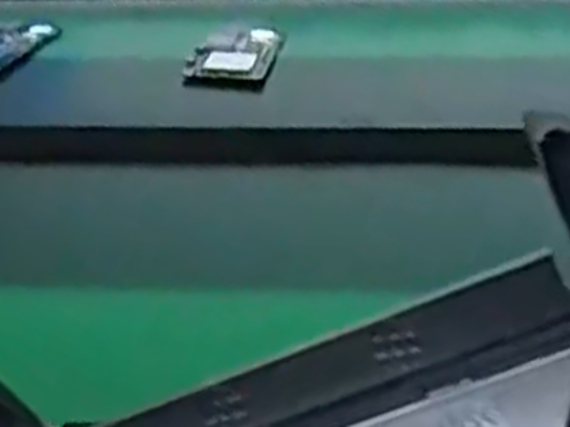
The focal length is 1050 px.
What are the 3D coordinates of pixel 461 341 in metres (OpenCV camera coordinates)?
(0.020, 0.015, 0.126)

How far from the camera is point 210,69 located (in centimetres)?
86.8

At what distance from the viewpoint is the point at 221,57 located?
0.881 metres

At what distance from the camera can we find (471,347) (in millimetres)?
126

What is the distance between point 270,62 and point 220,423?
778 mm

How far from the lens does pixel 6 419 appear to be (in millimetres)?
126

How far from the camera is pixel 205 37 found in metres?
0.931

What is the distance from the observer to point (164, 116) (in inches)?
32.92

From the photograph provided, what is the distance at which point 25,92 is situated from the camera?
834 mm

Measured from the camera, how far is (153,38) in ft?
3.069

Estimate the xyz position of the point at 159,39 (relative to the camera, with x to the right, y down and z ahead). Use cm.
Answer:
(-11.2, -15.3, 93.4)

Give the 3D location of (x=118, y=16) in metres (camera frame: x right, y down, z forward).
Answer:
(-0.154, -0.181, 0.975)

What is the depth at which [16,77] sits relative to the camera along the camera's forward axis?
0.858 meters
